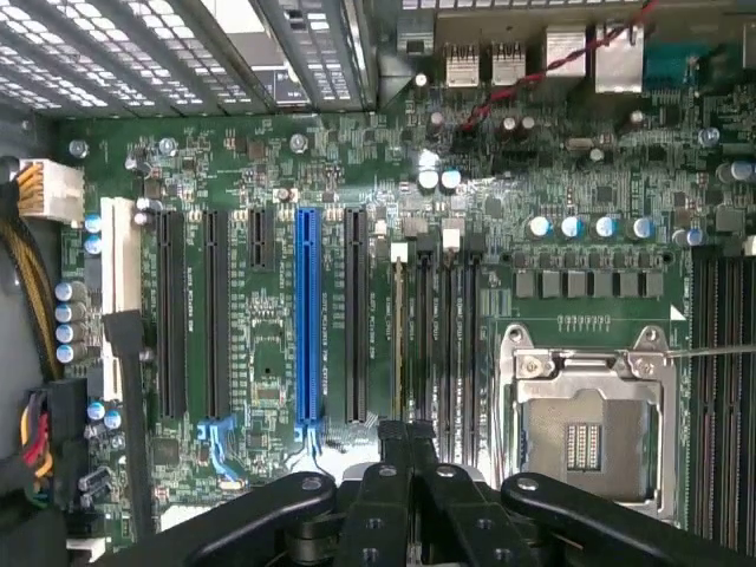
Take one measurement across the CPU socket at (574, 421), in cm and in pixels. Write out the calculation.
Physical size ≈ 6.9 cm
Edge pixels: (512, 420), (677, 423)
Apparent size = √((677 − 512)² + (423 − 420)²) = 165 px
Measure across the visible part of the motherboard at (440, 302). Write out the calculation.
Physical size ≈ 26.9 cm
Edge pixels: (67, 318), (695, 292)
Apparent size = √((695 − 67)² + (318 − 292)²) = 629 px
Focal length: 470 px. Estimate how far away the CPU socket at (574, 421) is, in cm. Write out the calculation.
Distance = focal length × physical size / apparent size = 470 × 6.9 / 165 = 19.7 cm
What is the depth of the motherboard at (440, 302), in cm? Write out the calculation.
Distance = focal length × physical size / apparent size = 470 × 26.9 / 629 = 20.1 cm
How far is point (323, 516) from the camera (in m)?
0.095
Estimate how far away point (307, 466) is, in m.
0.204
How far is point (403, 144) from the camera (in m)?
0.199
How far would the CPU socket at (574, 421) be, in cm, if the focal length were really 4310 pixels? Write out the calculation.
Distance = focal length × physical size / apparent size = 4310 × 6.9 / 165 = 180.2 cm
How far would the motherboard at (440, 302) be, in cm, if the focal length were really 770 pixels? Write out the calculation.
Distance = focal length × physical size / apparent size = 770 × 26.9 / 629 = 32.9 cm
